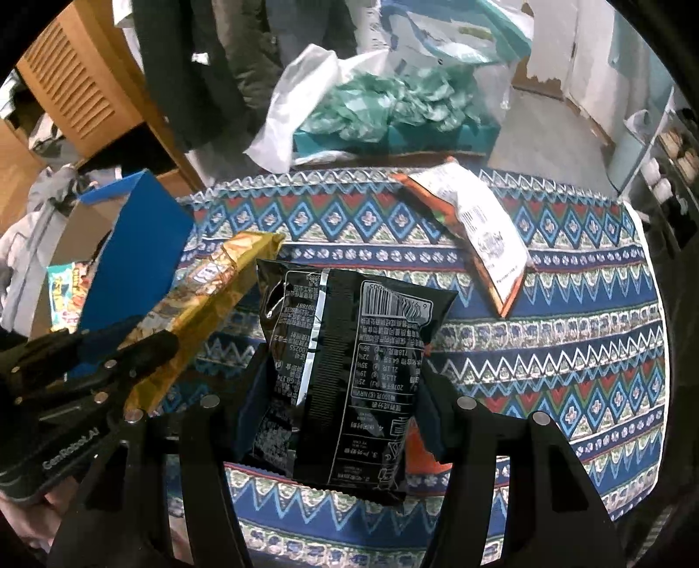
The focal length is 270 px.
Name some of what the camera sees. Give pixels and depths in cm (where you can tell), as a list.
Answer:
- black snack bag [344, 372]: 9.4 cm
- wooden cabinet [74, 83]
- gold snack pack [205, 296]: 16.4 cm

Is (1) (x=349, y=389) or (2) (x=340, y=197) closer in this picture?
(1) (x=349, y=389)

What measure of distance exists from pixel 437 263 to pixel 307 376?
0.648 ft

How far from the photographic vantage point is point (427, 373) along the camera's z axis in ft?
0.298

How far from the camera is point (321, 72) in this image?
0.353 m

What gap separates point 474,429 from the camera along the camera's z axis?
6.0 cm

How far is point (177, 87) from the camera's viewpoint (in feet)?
1.183

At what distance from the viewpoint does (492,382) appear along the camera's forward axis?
0.198m

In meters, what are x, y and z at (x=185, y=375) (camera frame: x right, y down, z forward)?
(-0.150, 0.091, 0.223)

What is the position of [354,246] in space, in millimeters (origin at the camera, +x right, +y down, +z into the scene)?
(16, -37, 271)

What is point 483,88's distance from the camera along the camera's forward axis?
27.0 cm

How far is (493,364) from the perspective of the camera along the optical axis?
0.205 metres

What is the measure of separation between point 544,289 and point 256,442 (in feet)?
0.924

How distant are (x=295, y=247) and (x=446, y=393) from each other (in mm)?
227

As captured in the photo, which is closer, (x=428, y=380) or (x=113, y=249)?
(x=428, y=380)

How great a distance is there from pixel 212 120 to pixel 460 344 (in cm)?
59.5

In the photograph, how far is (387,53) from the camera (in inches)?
15.17

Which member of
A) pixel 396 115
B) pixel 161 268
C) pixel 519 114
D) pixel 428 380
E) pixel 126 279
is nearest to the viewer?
pixel 428 380
